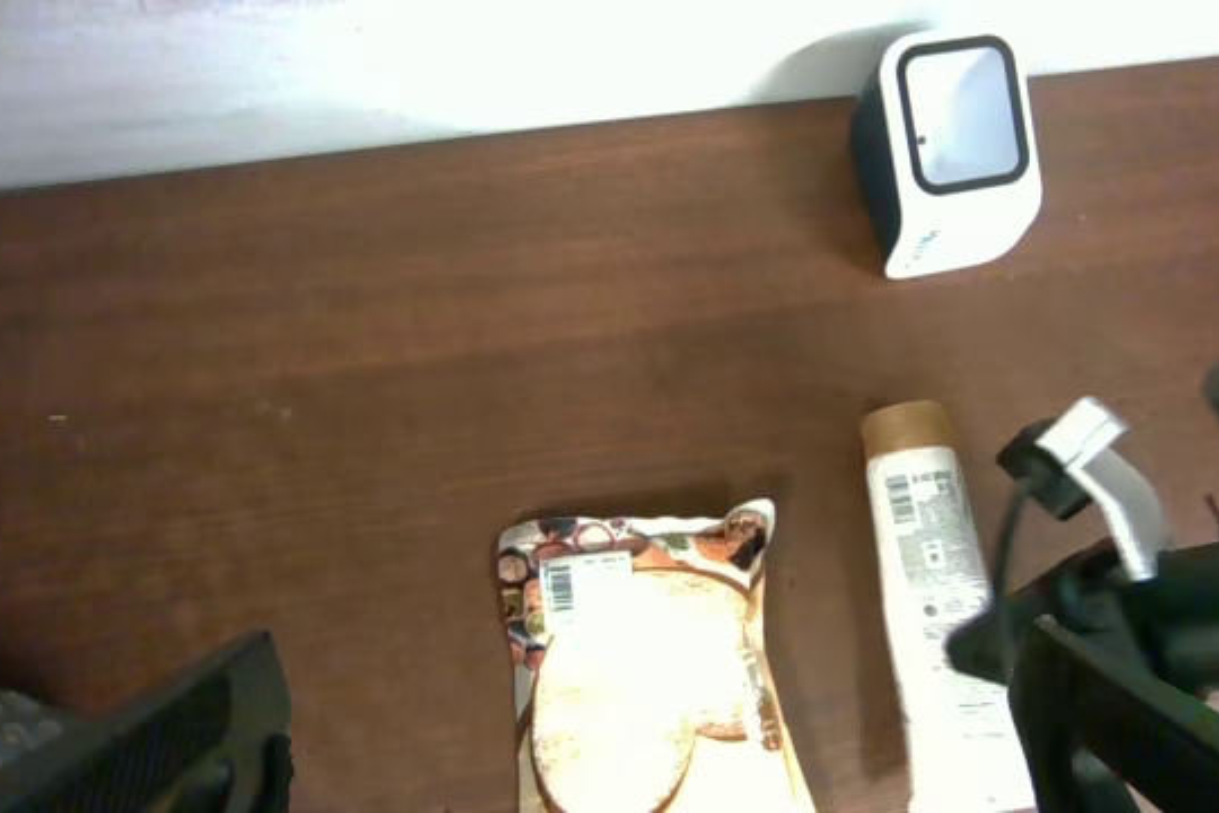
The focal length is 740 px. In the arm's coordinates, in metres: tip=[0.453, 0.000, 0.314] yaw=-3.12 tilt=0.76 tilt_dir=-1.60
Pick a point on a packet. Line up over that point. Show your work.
Packet: pixel (644, 696)
Where the gripper would land: (620, 643)
Error right in the image ≈ 0.012 m
Error up in the image ≈ -0.026 m
Image right, in the arm's axes = (cos(yaw), sin(yaw)) = (cos(-3.12), sin(-3.12)) = (-1.000, -0.022)
Image up, in the arm's axes = (-sin(yaw), cos(yaw)) = (0.022, -1.000)
Move = error right × image right + error up × image up = 0.012 × (-1.000, -0.022) + (-0.026) × (0.022, -1.000) = (-0.013, 0.026) m
New position = tip + move = (0.453, 0.000) + (-0.013, 0.026) = (0.440, 0.026) m
Distance to move = √((-0.013)² + 0.026²) = 0.029 m
Lined up to begin with (within 0.02 m)? 0.029 ≥ 0.02, so no
